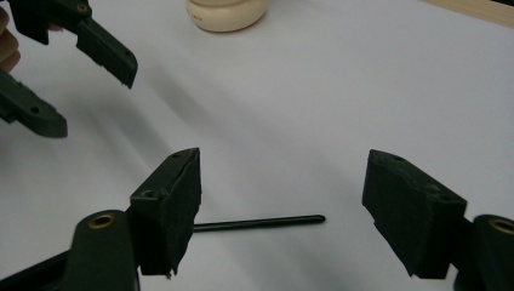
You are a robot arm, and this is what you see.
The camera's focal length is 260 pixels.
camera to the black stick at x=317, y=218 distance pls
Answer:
About 7.0in.
